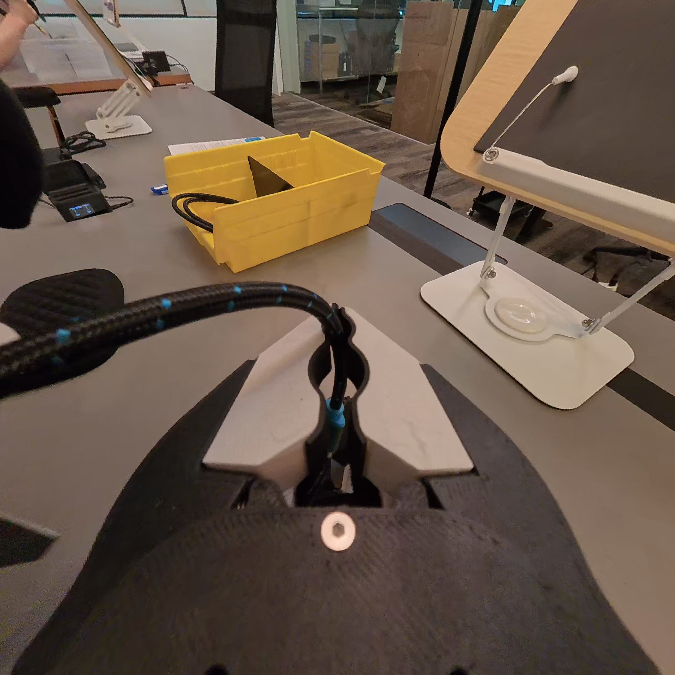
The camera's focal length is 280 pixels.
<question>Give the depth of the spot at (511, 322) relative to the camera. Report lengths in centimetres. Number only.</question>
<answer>35.5</answer>
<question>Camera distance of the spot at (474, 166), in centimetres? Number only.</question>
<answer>28.7</answer>
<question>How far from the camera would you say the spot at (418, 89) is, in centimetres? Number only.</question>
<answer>274.1</answer>
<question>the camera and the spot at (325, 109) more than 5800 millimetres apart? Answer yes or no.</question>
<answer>no</answer>
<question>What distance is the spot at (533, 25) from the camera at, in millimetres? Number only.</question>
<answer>272</answer>
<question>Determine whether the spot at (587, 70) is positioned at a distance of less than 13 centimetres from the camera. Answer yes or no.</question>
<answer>no</answer>
